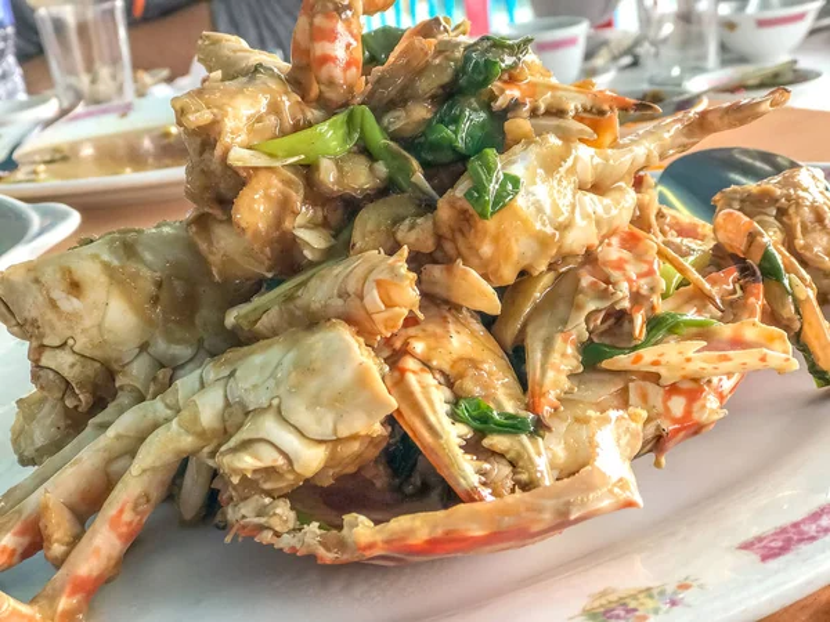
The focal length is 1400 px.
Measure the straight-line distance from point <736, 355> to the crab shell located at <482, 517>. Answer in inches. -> 4.1 in.
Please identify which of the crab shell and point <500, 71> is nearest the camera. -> The crab shell.
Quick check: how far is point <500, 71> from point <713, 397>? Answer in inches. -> 5.0 in.
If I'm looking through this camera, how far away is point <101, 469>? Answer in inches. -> 17.4 in.
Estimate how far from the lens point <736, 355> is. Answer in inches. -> 17.3 in.
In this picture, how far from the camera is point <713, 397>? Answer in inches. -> 18.1 in.
